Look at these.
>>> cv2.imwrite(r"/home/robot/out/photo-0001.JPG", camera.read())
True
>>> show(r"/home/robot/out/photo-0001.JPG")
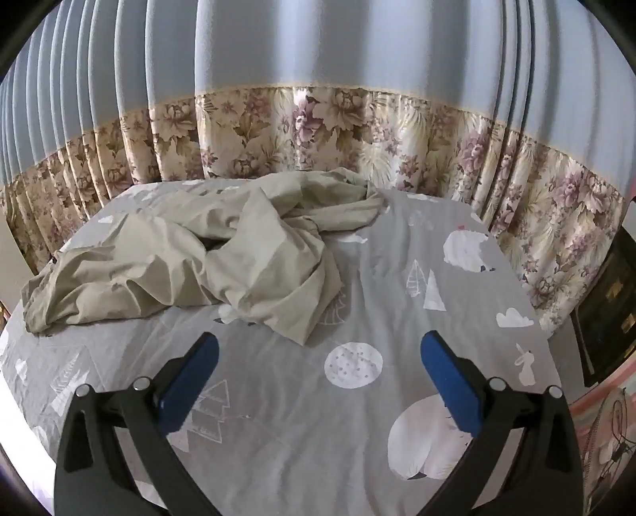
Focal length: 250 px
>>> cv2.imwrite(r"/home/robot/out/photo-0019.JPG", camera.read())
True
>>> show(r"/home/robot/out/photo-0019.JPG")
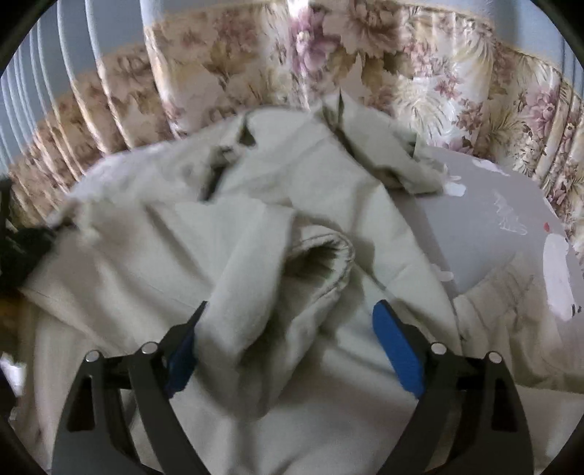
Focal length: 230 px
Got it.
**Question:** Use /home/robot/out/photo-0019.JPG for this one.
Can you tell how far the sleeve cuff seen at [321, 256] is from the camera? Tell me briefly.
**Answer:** Estimated at 0.121 m.

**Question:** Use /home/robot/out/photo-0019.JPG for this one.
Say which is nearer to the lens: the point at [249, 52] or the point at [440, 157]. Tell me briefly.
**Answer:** The point at [440, 157], it seems.

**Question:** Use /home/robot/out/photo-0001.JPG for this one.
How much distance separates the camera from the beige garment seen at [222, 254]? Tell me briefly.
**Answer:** The beige garment seen at [222, 254] sits about 0.286 m away.

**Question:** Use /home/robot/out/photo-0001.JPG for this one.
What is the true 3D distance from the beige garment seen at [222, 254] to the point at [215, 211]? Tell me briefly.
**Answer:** roughly 0.094 m

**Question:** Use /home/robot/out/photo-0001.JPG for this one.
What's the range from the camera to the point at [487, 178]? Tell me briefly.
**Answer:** The camera is 0.510 m from the point at [487, 178].

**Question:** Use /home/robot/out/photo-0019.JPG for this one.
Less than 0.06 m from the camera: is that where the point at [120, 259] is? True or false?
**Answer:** false

